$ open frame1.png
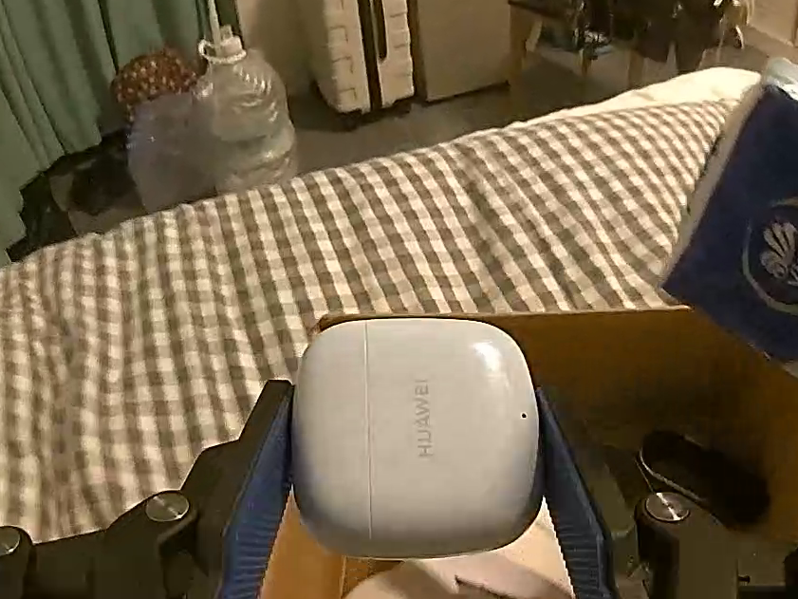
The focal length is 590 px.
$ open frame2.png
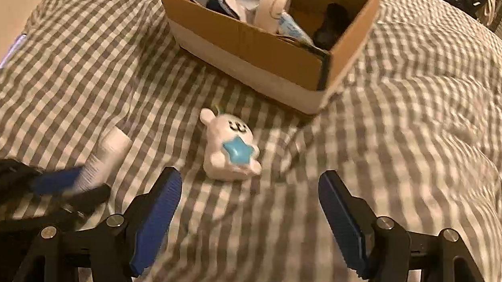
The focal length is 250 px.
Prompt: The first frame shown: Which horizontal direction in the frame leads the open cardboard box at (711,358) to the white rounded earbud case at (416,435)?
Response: left

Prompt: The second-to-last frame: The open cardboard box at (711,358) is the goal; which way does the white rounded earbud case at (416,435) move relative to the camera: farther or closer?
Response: farther

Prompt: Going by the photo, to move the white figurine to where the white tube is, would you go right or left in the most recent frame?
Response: left

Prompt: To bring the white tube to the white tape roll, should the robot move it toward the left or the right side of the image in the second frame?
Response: right

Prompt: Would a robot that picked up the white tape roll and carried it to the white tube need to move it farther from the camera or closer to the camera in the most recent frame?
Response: closer

